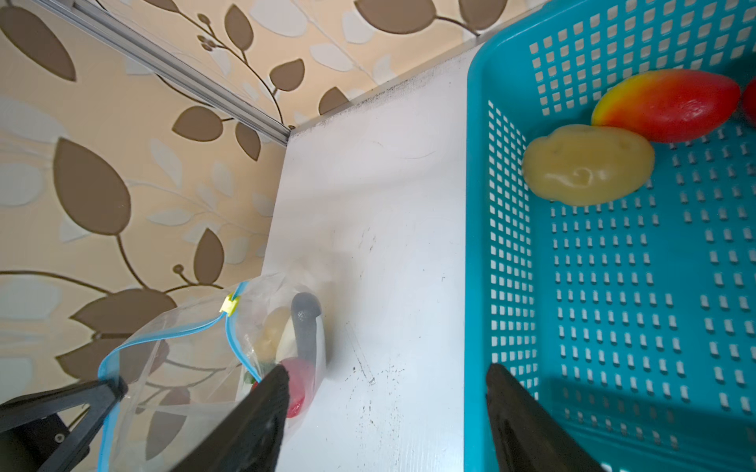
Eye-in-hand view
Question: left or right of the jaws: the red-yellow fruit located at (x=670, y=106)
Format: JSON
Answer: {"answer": "right"}

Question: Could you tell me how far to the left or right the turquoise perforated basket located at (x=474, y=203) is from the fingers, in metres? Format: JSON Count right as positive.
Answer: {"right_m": 0.071}

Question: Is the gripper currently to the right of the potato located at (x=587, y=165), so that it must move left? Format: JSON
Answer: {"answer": false}

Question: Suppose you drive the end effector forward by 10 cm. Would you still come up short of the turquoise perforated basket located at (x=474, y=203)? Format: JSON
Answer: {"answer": true}

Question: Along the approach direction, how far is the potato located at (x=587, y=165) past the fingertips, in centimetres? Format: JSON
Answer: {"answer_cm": 15.1}

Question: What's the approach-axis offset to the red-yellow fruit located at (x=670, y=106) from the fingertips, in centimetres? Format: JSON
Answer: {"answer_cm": 15.5}

